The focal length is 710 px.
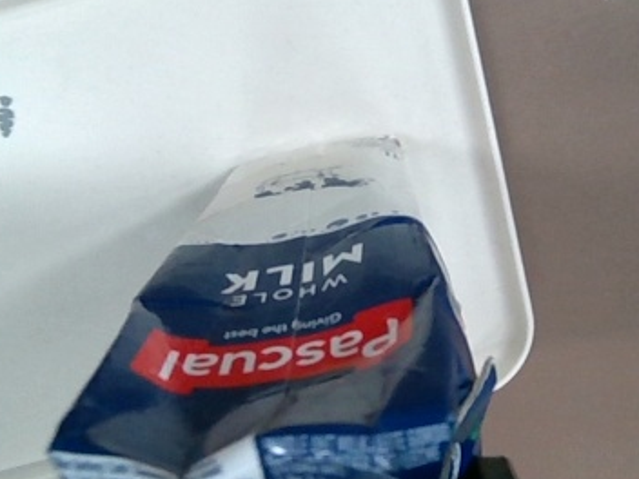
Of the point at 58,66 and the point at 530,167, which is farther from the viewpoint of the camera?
the point at 530,167

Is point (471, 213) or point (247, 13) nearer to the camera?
point (247, 13)

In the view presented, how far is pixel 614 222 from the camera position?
0.307m

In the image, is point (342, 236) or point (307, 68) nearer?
point (342, 236)

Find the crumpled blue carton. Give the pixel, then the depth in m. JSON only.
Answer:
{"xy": [296, 367], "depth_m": 0.130}

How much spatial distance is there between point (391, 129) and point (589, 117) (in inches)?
3.40

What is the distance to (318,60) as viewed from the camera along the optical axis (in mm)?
279

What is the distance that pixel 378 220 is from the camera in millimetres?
187

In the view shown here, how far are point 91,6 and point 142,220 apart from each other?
0.086 meters

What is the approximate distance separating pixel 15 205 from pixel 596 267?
0.827ft

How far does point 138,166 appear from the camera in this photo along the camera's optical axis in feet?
0.950

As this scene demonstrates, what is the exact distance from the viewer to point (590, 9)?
28.1cm

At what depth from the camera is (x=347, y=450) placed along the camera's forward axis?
11.0 cm

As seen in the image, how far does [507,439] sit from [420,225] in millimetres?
195

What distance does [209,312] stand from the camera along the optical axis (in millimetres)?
152

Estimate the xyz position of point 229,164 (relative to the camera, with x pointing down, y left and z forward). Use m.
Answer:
(-0.031, 0.037, 0.290)

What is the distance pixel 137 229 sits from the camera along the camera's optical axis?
0.297 metres

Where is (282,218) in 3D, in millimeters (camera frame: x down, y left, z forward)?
(-6, 10, 201)
